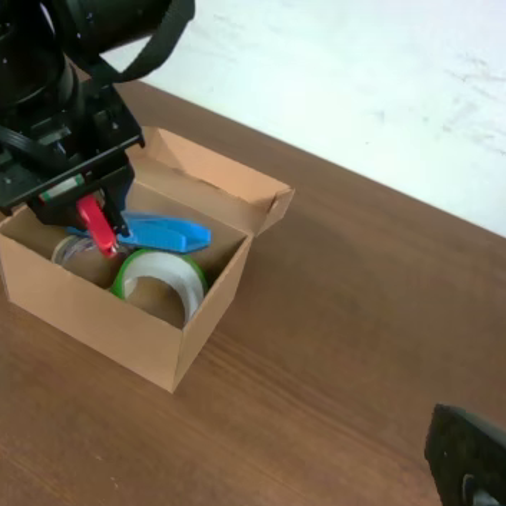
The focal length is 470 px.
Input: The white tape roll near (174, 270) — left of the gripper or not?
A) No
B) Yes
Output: B
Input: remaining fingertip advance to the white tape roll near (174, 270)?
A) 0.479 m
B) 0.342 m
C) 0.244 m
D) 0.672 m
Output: B
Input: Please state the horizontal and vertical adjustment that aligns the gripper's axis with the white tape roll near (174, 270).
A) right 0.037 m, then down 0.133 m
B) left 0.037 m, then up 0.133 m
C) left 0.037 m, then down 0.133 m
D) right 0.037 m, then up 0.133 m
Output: C
